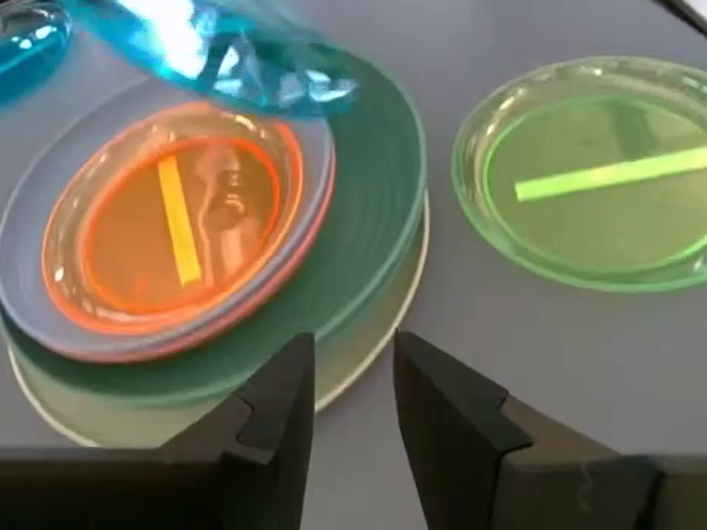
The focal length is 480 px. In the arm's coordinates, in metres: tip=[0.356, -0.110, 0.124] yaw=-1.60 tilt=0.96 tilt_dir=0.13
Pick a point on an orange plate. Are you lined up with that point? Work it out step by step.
Orange plate: pixel (162, 218)
Where the gripper would land if lowered vertically: (395, 470)
Gap right in the picture: about -0.121 m
Gap up in the picture: about 0.139 m
Picture right, in the arm's axes = (cos(yaw), sin(yaw)) = (cos(-1.60), sin(-1.60)) = (-0.029, -1.000)
Picture up, in the arm's axes = (-sin(yaw), cos(yaw)) = (1.000, -0.029)
Move = gap right * picture right + gap up * picture up = -0.121 * (-0.029, -1.000) + 0.139 * (1.000, -0.029) = (0.143, 0.117) m
Target = tip + move = (0.356, -0.110) + (0.143, 0.117) = (0.499, 0.007) m
Length of the move = sqrt(0.143^2 + 0.117^2) = 0.185 m
Lined up (within 0.02 m)? 0.185 >= 0.02, so no
